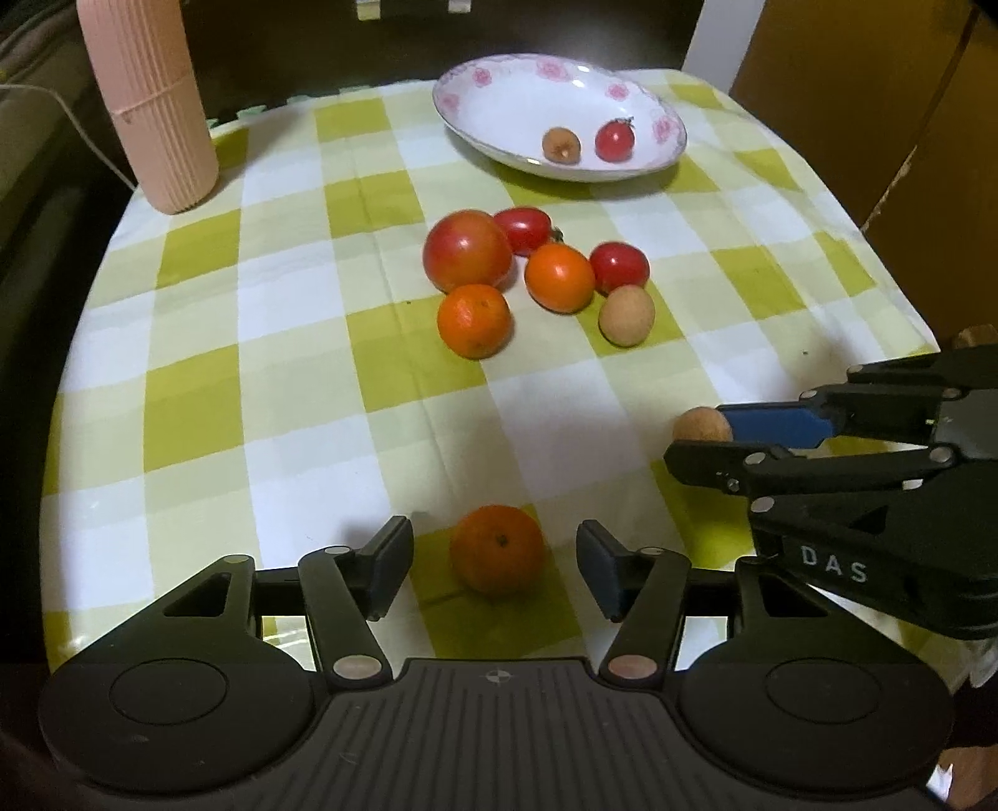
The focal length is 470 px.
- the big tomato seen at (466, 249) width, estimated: 4.0 cm.
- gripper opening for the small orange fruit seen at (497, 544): 3.3 cm.
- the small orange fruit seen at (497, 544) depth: 15.2 cm.
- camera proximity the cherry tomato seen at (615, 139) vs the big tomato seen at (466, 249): The big tomato.
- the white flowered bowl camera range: 30.1 cm.
